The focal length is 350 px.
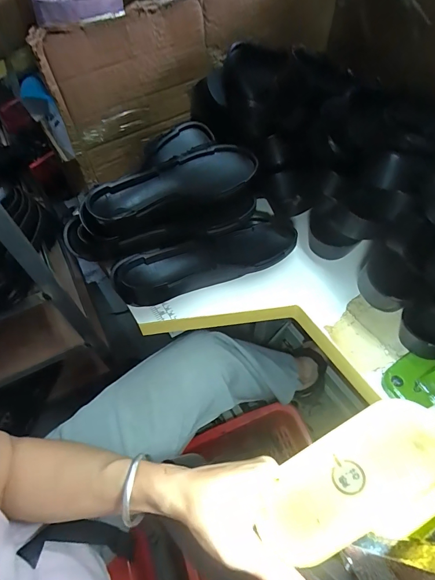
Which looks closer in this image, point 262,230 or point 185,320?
point 185,320

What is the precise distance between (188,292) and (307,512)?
388mm

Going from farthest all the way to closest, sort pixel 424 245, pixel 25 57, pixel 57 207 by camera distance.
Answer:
pixel 57 207
pixel 25 57
pixel 424 245

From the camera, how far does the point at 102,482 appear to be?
303mm

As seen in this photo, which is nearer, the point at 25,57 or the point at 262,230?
the point at 262,230

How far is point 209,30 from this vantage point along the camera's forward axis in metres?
0.545

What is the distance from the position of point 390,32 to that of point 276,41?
0.612ft

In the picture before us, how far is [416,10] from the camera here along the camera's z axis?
50.8 centimetres

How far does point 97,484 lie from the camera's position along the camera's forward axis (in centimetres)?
30.4

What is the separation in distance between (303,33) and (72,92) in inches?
17.03

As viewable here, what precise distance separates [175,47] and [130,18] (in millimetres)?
72

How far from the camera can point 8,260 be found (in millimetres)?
632

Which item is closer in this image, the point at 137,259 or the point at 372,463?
the point at 372,463

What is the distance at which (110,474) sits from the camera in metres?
0.305

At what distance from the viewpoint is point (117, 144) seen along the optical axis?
56.2cm

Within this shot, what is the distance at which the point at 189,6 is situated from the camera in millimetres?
506

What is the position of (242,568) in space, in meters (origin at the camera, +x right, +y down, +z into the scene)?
(0.017, 0.190, 0.232)

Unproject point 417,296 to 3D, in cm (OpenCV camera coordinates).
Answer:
(22.2, 0.7, 38.9)

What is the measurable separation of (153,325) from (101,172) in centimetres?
28.1

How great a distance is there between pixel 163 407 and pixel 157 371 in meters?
0.055

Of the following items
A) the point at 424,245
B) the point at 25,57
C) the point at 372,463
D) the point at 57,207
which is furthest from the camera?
the point at 57,207

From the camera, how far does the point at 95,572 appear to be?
0.392 meters

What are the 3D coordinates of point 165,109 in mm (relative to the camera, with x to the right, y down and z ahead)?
(-85, -294, 569)
